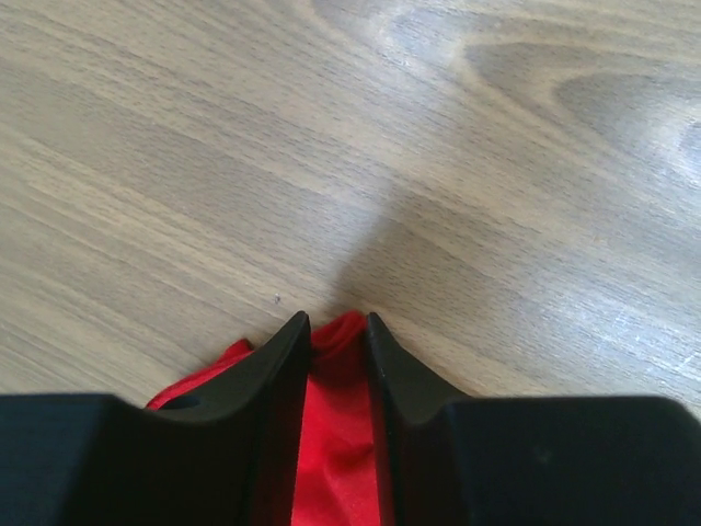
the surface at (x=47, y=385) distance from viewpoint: 247 mm
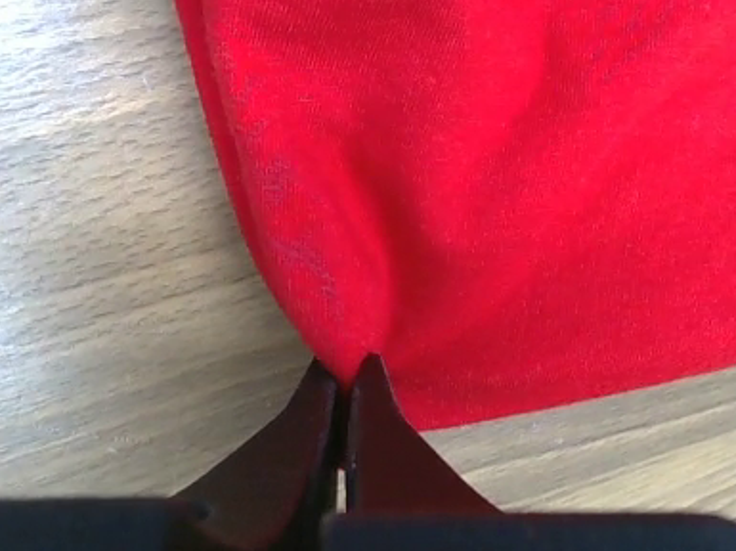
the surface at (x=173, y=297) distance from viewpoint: 140 mm
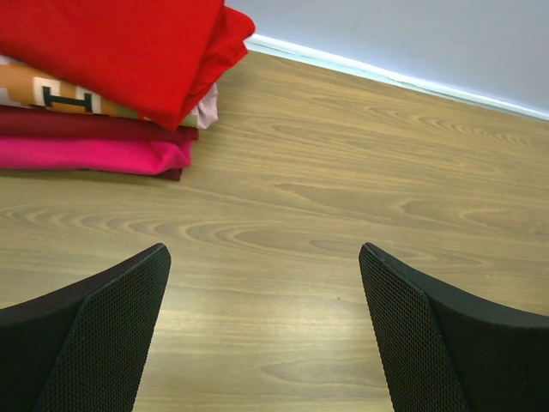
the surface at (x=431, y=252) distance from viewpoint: 466 mm
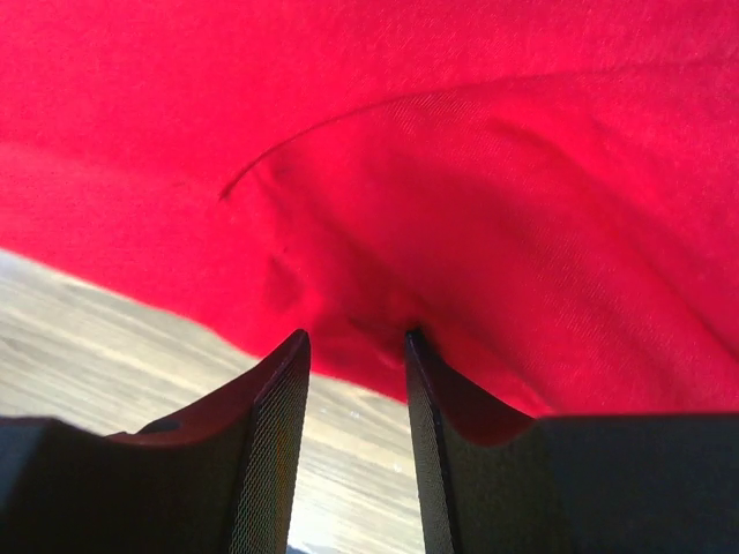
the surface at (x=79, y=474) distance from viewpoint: 40 mm
